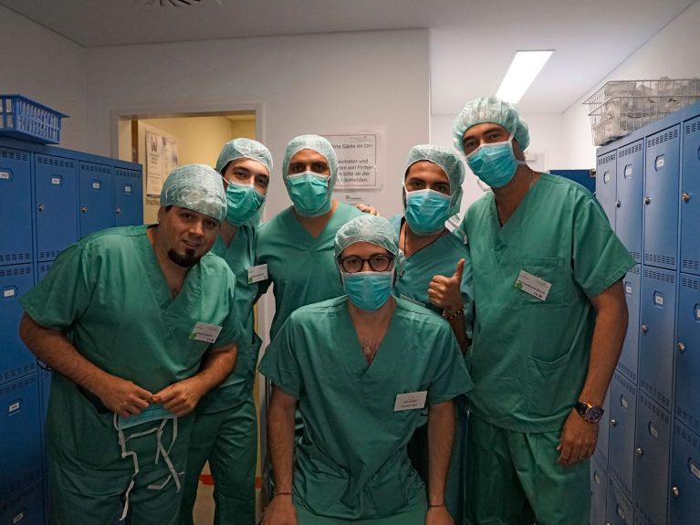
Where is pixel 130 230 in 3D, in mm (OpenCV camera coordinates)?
(-727, -106, 1681)

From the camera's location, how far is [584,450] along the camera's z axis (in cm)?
160

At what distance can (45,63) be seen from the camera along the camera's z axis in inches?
132

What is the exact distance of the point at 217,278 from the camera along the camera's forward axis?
178 centimetres

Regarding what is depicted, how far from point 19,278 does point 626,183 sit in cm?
299

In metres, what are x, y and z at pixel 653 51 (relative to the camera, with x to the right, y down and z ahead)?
(2.14, -1.48, 3.56)

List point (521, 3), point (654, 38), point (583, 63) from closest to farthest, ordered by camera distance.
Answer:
point (521, 3) < point (654, 38) < point (583, 63)

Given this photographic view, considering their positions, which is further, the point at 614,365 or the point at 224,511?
the point at 224,511

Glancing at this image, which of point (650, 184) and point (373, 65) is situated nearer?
point (650, 184)

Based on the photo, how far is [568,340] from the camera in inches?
65.7

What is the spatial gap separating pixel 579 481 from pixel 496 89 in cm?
417

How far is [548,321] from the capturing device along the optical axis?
166 cm

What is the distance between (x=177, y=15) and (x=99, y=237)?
2.10 meters

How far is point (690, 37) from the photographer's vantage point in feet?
10.1

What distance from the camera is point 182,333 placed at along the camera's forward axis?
1.64m

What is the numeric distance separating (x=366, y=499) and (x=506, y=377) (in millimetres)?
611

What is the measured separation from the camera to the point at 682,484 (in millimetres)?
1977

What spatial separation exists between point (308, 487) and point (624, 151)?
2191mm

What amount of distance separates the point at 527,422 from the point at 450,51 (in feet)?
10.1

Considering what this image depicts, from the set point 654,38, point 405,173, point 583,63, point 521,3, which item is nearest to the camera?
point 405,173

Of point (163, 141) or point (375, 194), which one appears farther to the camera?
point (163, 141)

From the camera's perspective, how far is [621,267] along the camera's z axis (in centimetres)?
159

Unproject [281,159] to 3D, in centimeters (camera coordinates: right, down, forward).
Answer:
(-48, -72, 356)
